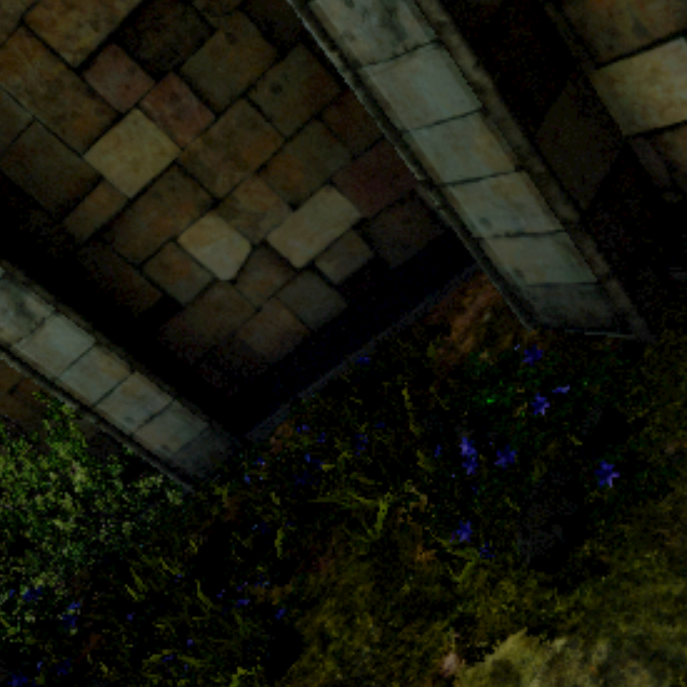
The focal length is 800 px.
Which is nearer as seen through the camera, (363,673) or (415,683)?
(415,683)

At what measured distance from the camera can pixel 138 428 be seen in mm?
6885

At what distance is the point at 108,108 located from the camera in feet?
19.5

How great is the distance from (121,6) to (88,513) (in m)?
4.37

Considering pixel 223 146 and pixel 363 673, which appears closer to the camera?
pixel 363 673

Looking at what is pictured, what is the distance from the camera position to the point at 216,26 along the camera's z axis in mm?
5562

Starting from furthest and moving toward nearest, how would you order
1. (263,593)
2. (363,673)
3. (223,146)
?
(223,146)
(263,593)
(363,673)

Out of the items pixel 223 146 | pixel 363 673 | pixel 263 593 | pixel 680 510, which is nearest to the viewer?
pixel 680 510

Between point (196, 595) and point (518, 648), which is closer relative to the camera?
point (518, 648)

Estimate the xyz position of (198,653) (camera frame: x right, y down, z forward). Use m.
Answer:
(-0.91, 2.02, 5.39)

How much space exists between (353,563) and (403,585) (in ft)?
1.72

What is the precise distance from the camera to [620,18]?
3764 millimetres

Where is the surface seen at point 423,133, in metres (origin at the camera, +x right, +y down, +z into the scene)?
(0.45, -1.13, 4.25)

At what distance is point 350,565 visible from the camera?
16.3 ft

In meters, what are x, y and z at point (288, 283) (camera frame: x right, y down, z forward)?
(-0.40, -0.49, 6.60)

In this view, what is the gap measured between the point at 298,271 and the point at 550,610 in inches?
143

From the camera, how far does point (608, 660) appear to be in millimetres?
3313

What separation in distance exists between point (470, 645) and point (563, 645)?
0.54m

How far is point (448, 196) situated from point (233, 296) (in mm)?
2643

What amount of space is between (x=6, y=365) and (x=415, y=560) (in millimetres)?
4329

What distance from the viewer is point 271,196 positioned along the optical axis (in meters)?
6.20

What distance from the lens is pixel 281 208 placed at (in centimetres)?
625

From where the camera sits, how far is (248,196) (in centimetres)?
621
